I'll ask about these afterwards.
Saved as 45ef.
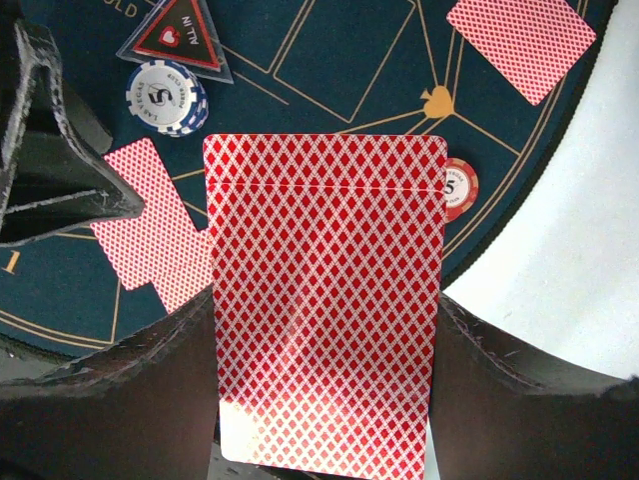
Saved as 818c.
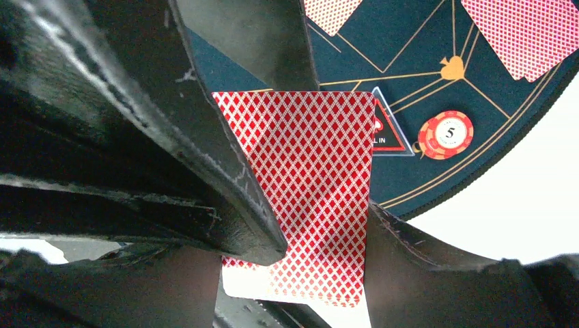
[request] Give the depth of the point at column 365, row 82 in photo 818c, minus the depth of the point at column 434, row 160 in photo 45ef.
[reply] 16.7 cm
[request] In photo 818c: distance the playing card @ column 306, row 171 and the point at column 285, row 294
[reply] 5.8 cm
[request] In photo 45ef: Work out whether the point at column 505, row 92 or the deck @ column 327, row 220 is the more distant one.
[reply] the point at column 505, row 92
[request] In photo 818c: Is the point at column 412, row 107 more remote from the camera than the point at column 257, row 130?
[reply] yes
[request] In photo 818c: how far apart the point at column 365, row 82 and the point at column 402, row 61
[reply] 3.8 cm
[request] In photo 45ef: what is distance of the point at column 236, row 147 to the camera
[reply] 11.2 cm
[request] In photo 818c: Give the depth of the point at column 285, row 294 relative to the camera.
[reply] 13.1 cm
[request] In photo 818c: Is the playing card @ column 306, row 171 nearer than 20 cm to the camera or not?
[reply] yes
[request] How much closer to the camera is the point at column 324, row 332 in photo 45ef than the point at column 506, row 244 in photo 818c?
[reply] 17.5 cm
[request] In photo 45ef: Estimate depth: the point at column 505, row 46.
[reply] 29.0 cm
